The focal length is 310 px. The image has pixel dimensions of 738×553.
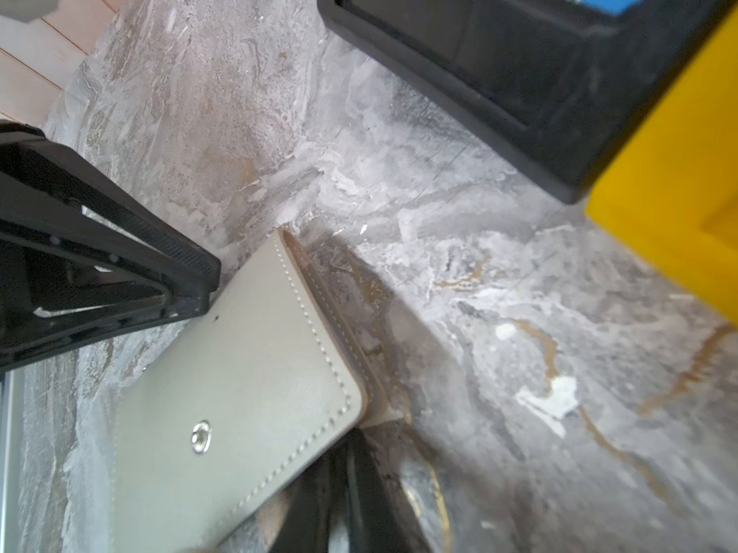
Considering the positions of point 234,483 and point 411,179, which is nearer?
point 234,483

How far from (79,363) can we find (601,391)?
0.260m

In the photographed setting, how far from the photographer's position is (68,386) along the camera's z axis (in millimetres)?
176

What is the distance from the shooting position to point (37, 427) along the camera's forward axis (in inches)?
7.04

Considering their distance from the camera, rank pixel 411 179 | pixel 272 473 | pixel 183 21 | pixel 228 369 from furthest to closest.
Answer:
pixel 183 21
pixel 411 179
pixel 228 369
pixel 272 473

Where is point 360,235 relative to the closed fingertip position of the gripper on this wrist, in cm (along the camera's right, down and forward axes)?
(0.6, -6.4, 2.6)

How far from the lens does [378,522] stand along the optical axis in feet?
0.203

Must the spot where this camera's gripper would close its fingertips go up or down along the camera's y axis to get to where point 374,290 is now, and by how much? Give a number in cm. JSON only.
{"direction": "up", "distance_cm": 4.5}

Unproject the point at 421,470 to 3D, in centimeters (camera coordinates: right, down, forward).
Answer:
(1.4, 5.2, 9.1)

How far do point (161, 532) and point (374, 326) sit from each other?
0.086m

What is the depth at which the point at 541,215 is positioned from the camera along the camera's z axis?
0.319 feet

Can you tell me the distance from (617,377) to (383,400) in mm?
60

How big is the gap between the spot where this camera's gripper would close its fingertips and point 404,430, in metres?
0.022

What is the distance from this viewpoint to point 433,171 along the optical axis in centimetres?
11.6

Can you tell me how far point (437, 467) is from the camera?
3.53 inches

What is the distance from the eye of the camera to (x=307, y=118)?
0.498 ft

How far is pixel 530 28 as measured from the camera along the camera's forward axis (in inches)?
2.56

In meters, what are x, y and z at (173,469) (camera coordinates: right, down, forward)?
(-0.062, 0.057, 0.093)

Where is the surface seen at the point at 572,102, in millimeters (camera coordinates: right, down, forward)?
(38, -31, 61)

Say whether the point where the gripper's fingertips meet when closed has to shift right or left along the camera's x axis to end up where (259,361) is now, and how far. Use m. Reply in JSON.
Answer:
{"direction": "left", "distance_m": 0.023}

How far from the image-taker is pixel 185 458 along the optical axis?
9.2 cm

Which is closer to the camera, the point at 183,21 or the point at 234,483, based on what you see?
the point at 234,483

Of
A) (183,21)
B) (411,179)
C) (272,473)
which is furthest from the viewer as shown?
(183,21)

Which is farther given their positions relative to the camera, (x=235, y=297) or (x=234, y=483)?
(x=235, y=297)

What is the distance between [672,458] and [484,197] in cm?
7.4

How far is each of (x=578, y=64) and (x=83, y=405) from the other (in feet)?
0.831

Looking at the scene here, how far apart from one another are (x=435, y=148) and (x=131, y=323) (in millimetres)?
129
